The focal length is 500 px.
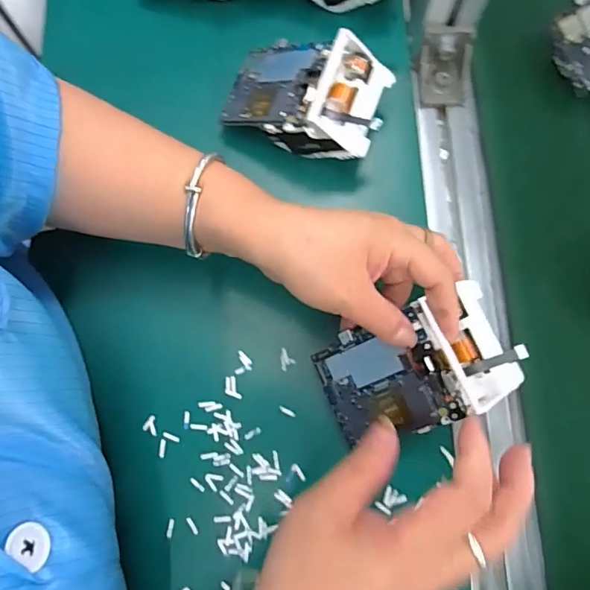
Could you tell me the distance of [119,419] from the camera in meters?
0.350

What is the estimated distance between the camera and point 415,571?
8.43 inches

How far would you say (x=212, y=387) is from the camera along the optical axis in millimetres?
354

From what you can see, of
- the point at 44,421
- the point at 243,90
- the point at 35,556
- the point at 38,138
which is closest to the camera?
the point at 35,556

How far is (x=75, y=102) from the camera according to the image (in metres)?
0.296

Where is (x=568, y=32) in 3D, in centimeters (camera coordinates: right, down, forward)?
(21.0, -20.2, 38.6)

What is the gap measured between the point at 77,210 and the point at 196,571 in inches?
9.60

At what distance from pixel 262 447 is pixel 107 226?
0.180 meters

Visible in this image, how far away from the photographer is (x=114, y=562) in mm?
258

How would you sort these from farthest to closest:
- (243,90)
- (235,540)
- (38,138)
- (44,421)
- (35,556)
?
(243,90) > (235,540) > (38,138) > (44,421) > (35,556)

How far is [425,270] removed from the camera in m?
0.279

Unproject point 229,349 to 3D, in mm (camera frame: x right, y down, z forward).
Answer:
(-47, 39, 361)

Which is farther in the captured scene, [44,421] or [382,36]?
[382,36]

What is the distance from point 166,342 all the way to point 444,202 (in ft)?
0.783

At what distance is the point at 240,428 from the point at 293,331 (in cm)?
7.7

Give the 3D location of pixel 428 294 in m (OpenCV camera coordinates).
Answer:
(0.077, 0.000, 0.288)

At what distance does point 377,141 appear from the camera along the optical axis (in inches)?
16.36

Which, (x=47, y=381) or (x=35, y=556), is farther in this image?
(x=47, y=381)

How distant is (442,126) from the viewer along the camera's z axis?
1.325 ft

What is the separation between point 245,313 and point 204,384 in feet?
0.192

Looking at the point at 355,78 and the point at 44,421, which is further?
the point at 355,78

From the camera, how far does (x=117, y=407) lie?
35.2cm

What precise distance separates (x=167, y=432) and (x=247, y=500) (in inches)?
2.83
